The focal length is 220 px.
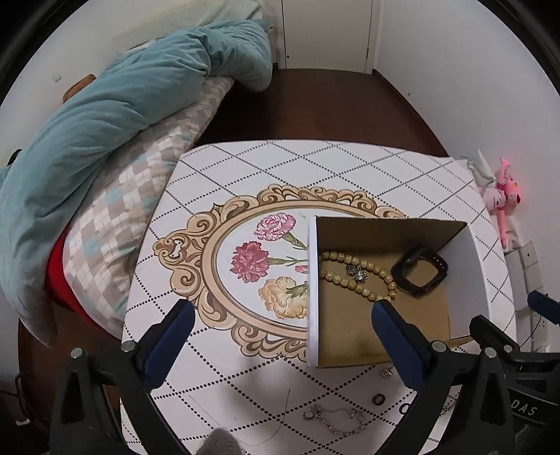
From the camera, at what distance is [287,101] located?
1.229 metres

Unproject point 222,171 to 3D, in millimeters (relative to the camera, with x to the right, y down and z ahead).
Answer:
(-91, -101, 307)

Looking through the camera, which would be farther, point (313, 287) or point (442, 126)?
point (442, 126)

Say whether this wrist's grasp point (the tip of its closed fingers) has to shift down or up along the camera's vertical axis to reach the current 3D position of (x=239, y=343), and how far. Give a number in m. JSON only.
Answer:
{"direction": "down", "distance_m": 0.071}

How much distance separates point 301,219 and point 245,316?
0.129 m

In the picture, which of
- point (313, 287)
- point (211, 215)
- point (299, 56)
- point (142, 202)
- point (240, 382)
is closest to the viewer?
point (313, 287)

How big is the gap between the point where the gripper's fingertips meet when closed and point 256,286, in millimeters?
98

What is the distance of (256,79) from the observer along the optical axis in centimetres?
73.5

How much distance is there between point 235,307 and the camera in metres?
0.212

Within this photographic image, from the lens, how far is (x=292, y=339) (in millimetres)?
195

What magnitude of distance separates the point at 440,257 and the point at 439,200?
0.391 ft

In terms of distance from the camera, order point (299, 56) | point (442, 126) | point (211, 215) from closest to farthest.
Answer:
1. point (211, 215)
2. point (442, 126)
3. point (299, 56)

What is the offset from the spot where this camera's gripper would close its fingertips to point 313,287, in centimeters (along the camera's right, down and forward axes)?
(2.2, 0.0, 1.8)

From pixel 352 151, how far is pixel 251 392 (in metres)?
0.356

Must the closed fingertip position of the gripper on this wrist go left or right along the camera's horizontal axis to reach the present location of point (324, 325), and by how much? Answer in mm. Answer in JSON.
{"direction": "right", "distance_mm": 42}

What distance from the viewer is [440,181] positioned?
0.285 meters

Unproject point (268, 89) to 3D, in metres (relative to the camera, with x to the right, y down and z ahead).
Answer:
(-0.104, -1.140, 1.355)

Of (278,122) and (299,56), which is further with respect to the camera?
(299,56)

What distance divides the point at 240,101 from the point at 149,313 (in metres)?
1.496

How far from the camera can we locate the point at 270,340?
7.69 inches

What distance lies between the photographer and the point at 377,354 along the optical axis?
0.175 metres

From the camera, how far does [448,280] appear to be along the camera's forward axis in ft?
0.642

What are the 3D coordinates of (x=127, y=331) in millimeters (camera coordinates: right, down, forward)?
(-192, 116, 196)

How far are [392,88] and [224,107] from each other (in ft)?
4.442

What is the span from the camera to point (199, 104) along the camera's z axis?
445 millimetres

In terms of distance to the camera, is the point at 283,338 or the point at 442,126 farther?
the point at 442,126

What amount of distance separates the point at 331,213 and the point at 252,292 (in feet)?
0.440
